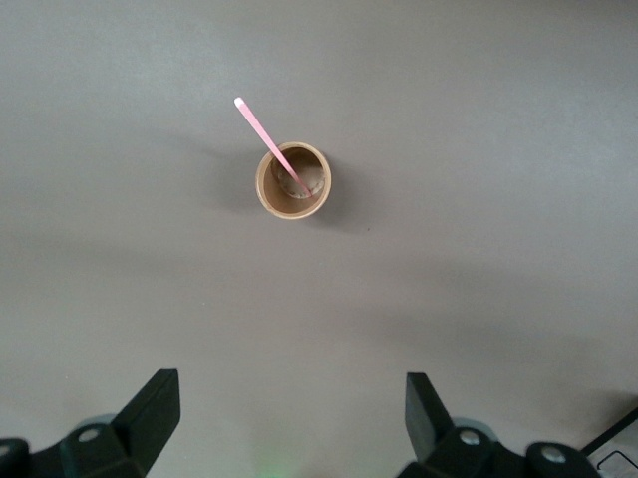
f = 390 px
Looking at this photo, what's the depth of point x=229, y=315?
58.7 cm

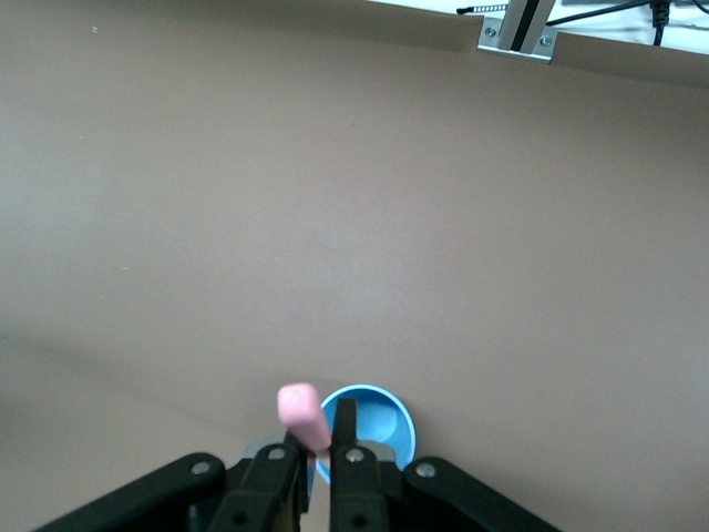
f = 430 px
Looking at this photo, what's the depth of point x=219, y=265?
46.1 cm

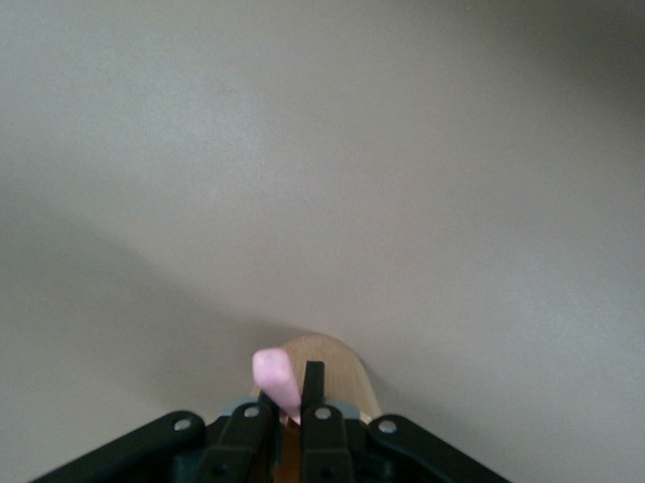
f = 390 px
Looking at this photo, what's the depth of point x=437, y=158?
29.3 cm

